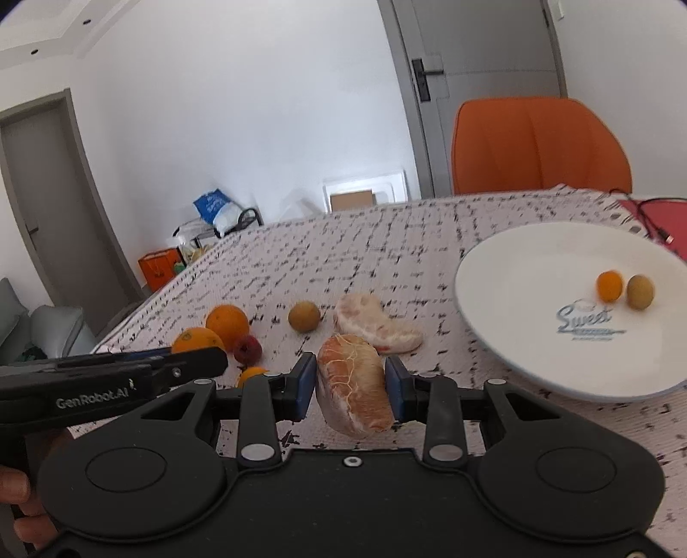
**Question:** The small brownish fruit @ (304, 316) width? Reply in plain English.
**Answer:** roughly 1.1 inches

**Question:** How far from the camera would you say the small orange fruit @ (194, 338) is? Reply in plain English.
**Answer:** The small orange fruit @ (194, 338) sits about 7.3 inches away.

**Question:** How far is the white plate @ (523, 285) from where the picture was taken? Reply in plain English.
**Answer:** About 9.3 inches from the camera.

